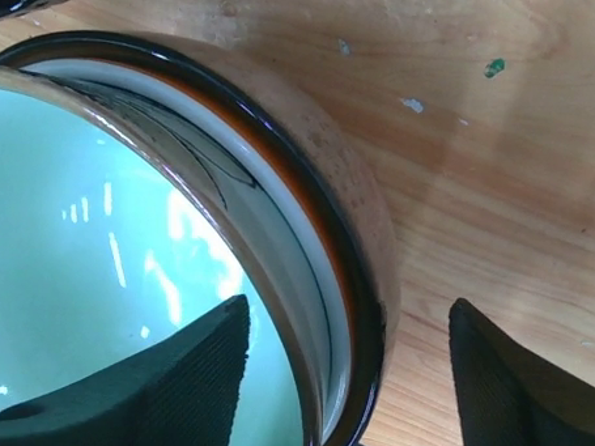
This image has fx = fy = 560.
Of point (72,84) and point (572,132), the one nearer the lens is point (72,84).
In camera coordinates, point (224,117) has a depth of 10.9 cm.
As far as I can tell, point (372,32) is 16.0 cm from the camera.
In this image, the depth of point (145,398) is roughly 8.6 cm.
The camera is separated from point (25,207) by 15.6 cm.
Taking depth into account, point (145,398) and point (72,84) are 6.0 cm apart.
